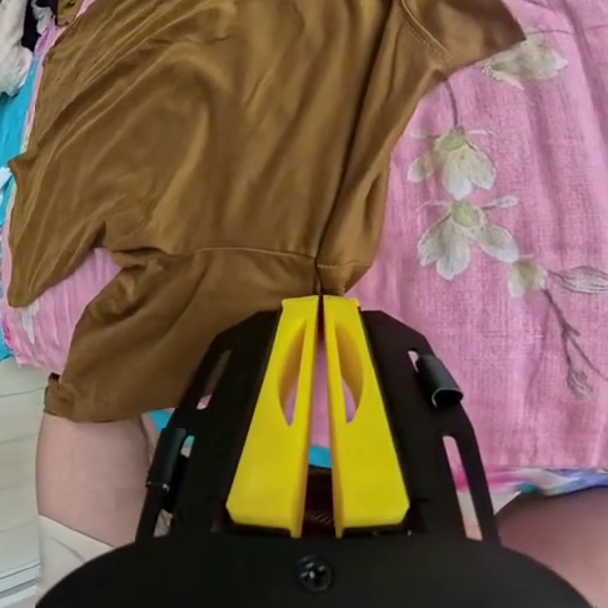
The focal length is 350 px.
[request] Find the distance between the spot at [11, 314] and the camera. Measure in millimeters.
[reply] 553 mm
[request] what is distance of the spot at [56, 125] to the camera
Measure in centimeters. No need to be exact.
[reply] 39 cm
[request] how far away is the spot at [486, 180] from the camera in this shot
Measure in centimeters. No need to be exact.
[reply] 16 cm
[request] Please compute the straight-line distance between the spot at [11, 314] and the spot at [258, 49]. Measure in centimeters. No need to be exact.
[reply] 67 cm
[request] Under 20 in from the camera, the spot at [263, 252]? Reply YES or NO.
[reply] YES
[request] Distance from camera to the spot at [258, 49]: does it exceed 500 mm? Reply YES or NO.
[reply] NO
